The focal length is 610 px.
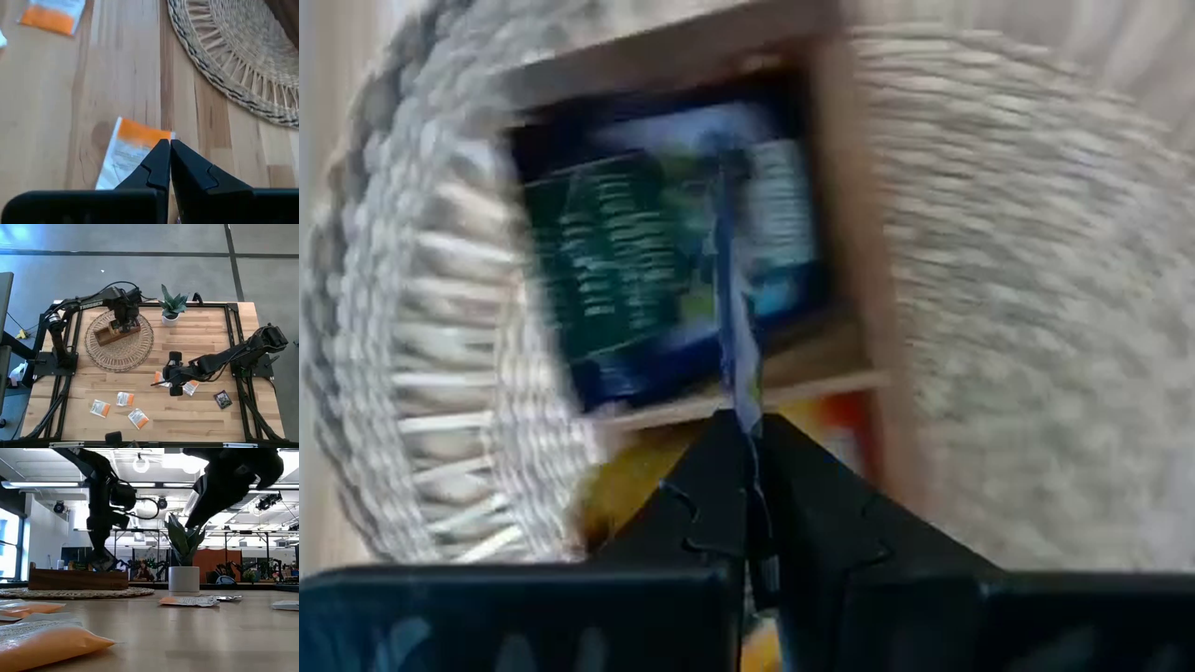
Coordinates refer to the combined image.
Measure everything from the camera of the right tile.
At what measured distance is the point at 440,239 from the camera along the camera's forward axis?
187 millimetres

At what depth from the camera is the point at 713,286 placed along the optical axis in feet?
0.477

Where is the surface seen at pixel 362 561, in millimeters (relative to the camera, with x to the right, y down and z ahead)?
(-150, 87, 223)

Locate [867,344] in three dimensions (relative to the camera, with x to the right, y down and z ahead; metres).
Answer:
(0.030, 0.002, 0.156)

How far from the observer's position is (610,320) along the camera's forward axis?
13.9cm

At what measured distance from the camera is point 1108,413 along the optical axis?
8.03 inches

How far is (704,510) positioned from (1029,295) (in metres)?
0.158

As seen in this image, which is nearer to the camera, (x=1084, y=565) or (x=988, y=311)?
(x=988, y=311)

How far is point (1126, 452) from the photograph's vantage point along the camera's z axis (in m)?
0.208

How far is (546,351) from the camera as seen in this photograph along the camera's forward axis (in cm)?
19.8

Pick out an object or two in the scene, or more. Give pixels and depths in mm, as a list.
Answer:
- green label (639, 251): 139 mm
- sachet (744, 415): 103 mm

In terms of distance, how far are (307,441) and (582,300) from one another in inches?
5.84

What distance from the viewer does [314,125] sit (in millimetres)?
177

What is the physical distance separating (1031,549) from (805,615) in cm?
17.8

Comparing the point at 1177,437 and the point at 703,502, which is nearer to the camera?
the point at 703,502

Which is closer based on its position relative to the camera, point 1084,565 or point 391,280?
point 391,280

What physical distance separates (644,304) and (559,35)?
8.7 cm

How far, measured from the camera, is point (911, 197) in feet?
0.604
